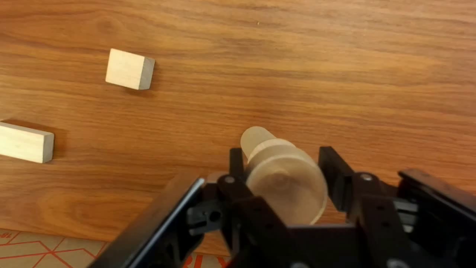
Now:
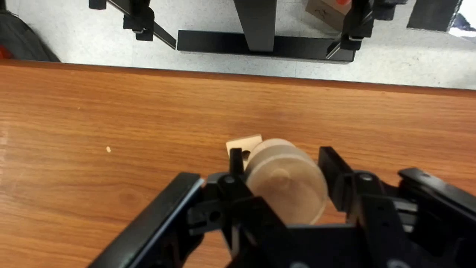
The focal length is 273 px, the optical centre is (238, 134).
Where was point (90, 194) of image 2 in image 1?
[68, 25]
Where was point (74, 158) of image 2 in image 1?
out of view
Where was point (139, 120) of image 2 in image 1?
out of view
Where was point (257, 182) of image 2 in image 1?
moved
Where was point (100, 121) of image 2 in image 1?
out of view
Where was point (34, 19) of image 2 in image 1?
out of view
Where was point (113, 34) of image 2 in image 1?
out of view
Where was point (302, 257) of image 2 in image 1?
on the gripper
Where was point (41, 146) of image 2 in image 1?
out of view
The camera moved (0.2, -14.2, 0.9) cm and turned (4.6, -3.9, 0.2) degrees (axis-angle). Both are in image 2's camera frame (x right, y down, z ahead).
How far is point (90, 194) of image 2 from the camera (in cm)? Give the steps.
In image 1: (68, 25)
Lens distortion: small
Without the rotation = (68, 25) rotated by (-4.6, 3.9, -0.2) degrees = (97, 54)
Parallax in y = 54 - 194 = -140 px
Pixels from centre = 54 - 134 = -80 px
Depth = (focal length * move down - pixels from centre * move ahead) / parallax = (273 * (-14.2) - (-80) * 0.9) / (-140) = (-3876.6 - (-72)) / (-140) = -3804.6 / (-140) = 27.2 cm
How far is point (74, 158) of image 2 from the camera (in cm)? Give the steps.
In image 1: out of view, so can't triangulate
Depth by eye ~ 27.1 cm
